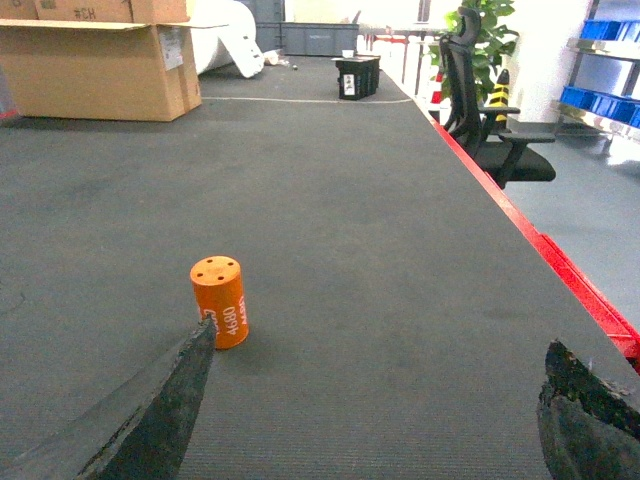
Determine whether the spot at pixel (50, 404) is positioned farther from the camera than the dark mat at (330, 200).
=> no
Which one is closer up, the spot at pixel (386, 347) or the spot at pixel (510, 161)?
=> the spot at pixel (386, 347)
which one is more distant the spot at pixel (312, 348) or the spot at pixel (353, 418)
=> the spot at pixel (312, 348)
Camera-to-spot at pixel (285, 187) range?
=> 0.75 meters
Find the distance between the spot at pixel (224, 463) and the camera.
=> 0.29 meters
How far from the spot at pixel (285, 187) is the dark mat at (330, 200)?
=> 0.10 meters
